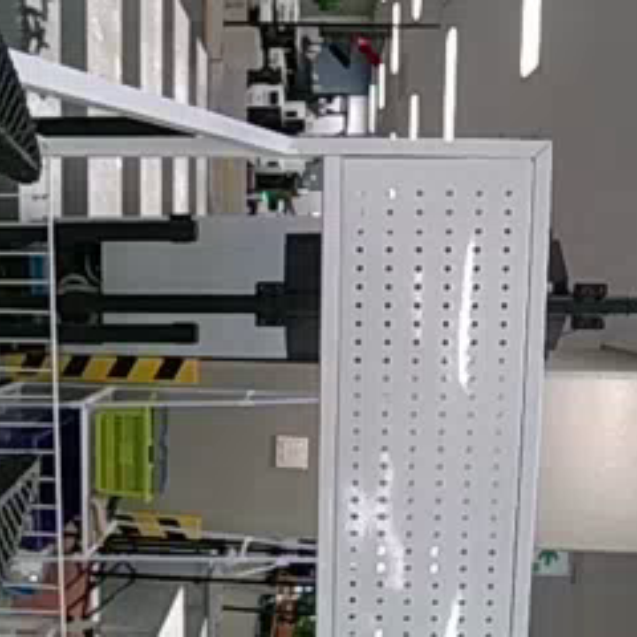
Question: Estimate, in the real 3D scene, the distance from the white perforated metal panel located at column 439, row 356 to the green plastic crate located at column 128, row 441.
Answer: 159 cm

